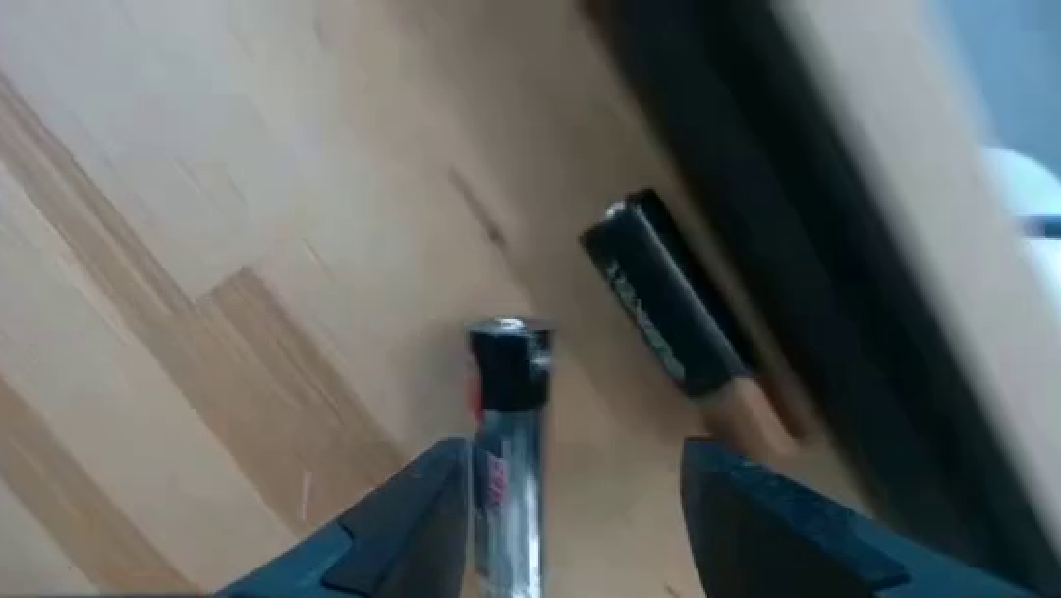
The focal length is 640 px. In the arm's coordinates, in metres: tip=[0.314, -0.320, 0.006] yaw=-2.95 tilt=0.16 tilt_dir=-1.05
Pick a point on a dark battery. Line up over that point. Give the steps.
Dark battery: pixel (670, 313)
Where the gripper would land: (581, 440)
Offset right in the image ≈ 0.013 m
Offset up in the image ≈ 0.025 m
Image right, in the arm's axes = (cos(yaw), sin(yaw)) = (cos(-2.95), sin(-2.95)) = (-0.982, -0.190)
Image up, in the arm's axes = (-sin(yaw), cos(yaw)) = (0.190, -0.982)
Move = offset right × image right + offset up × image up = 0.013 × (-0.982, -0.190) + 0.025 × (0.190, -0.982) = (-0.008, -0.027) m
Goal = tip + move = (0.314, -0.320) + (-0.008, -0.027) = (0.306, -0.347) m
Distance to move = √((-0.008)² + (-0.027)²) = 0.028 m
Lined up already (within 0.02 m)? 0.028 ≥ 0.02, so no
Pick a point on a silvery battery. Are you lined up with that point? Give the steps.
Silvery battery: pixel (511, 482)
Where the gripper would land: (581, 440)
Offset right in the image ≈ -0.012 m
Offset up in the image ≈ -0.006 m
Image right, in the arm's axes = (cos(yaw), sin(yaw)) = (cos(-2.95), sin(-2.95)) = (-0.982, -0.190)
Image up, in the arm's axes = (-sin(yaw), cos(yaw)) = (0.190, -0.982)
Move = offset right × image right + offset up × image up = -0.012 × (-0.982, -0.190) + (-0.006) × (0.190, -0.982) = (0.011, 0.008) m
Goal = tip + move = (0.314, -0.320) + (0.011, 0.008) = (0.325, -0.312) m
Distance to move = √(0.011² + 0.008²) = 0.014 m
Lined up (within 0.02 m)? 0.014 < 0.02, so yes
